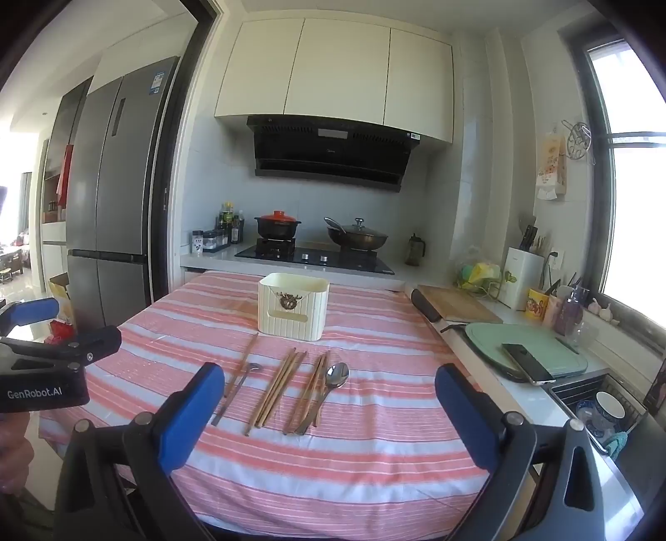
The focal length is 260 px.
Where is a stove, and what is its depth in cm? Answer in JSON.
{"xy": [271, 250], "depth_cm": 127.4}
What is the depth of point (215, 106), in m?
1.000
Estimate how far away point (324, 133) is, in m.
1.181
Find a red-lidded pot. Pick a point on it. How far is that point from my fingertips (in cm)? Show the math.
Where the fingertips would meet: at (330, 358), depth: about 12.9 cm
Red-lidded pot: at (278, 226), depth: about 124.3 cm
Forward = object depth - fingertip depth = 124.3 - 12.9 = 111.4 cm
Right of the fingertips: about -25.2 cm
Down from the fingertips: about -34.6 cm
Total distance = sqrt(forward^2 + right^2 + down^2) = sqrt(111.4^2 + (-25.2)^2 + (-34.6)^2) = 119.3 cm
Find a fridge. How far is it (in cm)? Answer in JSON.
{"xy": [119, 199], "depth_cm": 89.5}
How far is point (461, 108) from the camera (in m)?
0.929
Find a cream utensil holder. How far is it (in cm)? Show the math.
Location: (292, 301)
Edge pixels: (258, 301), (326, 311)
Size in pixels = sqrt((326 - 258)^2 + (311 - 301)^2) = 69 px
Actual size: about 16.2 cm
Depth = focal length * actual size / size in pixels = 260 * 16.2 / 69 = 61.0 cm
